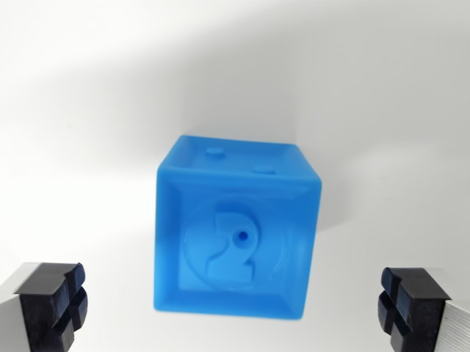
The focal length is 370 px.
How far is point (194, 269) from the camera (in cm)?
13.1
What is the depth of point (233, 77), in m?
0.16
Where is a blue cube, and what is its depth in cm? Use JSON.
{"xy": [239, 202], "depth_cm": 12.4}
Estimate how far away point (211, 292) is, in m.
0.13
